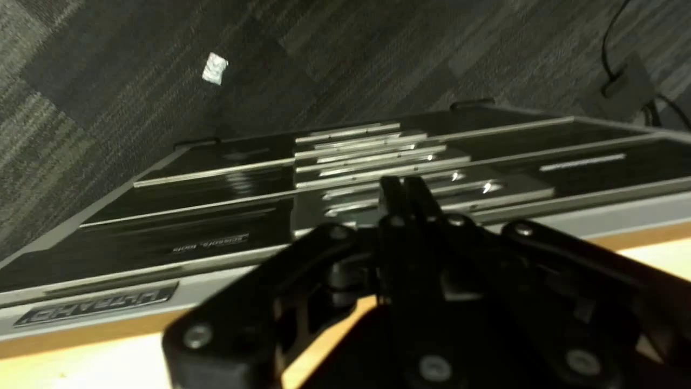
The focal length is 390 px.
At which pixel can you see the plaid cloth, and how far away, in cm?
I can't spot any plaid cloth.
Give the pixel coordinates of a small white scrap.
(215, 68)
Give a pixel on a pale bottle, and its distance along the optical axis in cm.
I'd need a view that shows the pale bottle, and this one doesn't.
